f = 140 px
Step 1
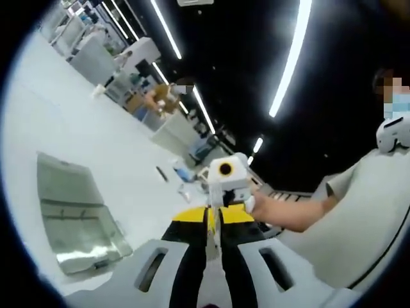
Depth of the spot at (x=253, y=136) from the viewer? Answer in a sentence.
Its depth is about 4.42 metres.
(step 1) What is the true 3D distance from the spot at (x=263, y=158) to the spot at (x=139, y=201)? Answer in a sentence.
They're about 4.99 metres apart.
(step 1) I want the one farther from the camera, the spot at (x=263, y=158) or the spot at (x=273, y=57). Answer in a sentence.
The spot at (x=263, y=158) lies farther out.
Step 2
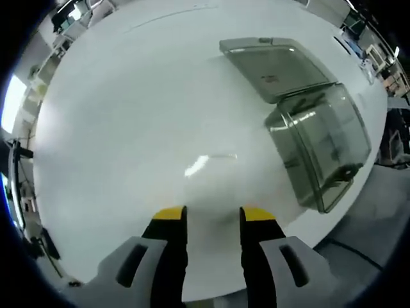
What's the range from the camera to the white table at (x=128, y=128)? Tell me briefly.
Looks like 0.14 metres.
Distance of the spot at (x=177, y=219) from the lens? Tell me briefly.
0.08 metres, roughly.
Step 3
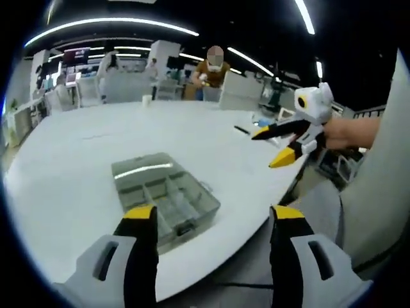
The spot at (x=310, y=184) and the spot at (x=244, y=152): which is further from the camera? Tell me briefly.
Looks like the spot at (x=310, y=184).
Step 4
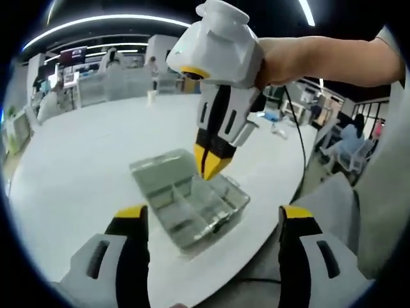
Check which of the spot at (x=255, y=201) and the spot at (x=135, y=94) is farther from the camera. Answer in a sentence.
The spot at (x=135, y=94) is deeper.
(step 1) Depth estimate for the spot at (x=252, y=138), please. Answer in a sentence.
The spot at (x=252, y=138) sits about 4.61 metres away.
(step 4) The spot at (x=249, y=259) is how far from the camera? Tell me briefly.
Somewhere near 0.18 metres.
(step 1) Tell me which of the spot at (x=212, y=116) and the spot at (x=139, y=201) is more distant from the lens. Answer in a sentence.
The spot at (x=212, y=116) is more distant.
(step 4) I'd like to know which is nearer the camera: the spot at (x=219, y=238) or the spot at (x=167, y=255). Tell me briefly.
Closer: the spot at (x=167, y=255)
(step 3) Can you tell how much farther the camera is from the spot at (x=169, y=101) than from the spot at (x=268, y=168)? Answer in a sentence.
Depth difference is 0.68 metres.
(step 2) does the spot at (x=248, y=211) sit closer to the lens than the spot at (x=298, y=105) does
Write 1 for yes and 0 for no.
1
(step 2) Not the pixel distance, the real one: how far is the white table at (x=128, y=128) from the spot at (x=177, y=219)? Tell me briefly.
~0.12 metres
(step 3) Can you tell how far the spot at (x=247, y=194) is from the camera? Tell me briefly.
Around 0.34 metres.
